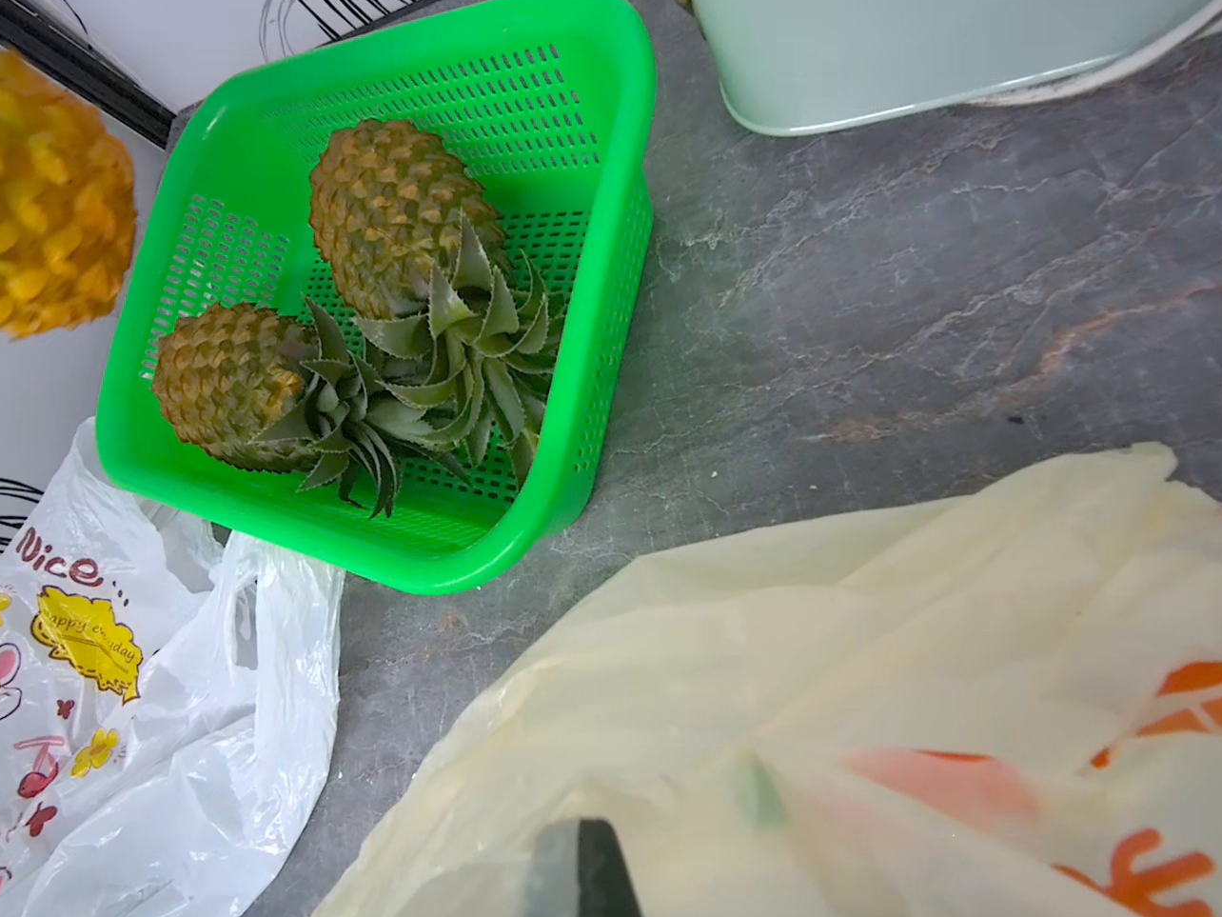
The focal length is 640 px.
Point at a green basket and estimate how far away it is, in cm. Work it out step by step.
Pixel: (527, 76)
Edges: (319, 558), (445, 13)
Span in the image = √((445 - 319)² + (558 - 13)²) = 559 px
Real span ≈ 26.6 cm
Depth = focal length × real span / span in the image = 640 × 26.6 / 559 = 30.5 cm
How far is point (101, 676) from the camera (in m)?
0.487
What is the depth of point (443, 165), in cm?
34.7
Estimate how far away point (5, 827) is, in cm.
45.2
